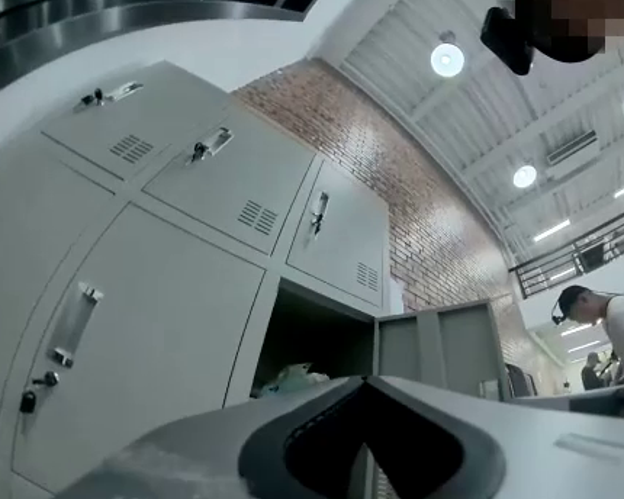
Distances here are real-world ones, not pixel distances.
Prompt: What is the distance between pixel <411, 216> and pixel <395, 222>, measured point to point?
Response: about 326 millimetres

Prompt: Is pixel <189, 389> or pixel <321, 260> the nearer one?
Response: pixel <189, 389>

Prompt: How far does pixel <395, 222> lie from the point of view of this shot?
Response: about 1578 millimetres

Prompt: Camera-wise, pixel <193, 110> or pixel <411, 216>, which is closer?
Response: pixel <193, 110>

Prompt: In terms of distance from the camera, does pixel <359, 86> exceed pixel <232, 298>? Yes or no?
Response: yes

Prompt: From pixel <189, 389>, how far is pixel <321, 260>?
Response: about 335 millimetres

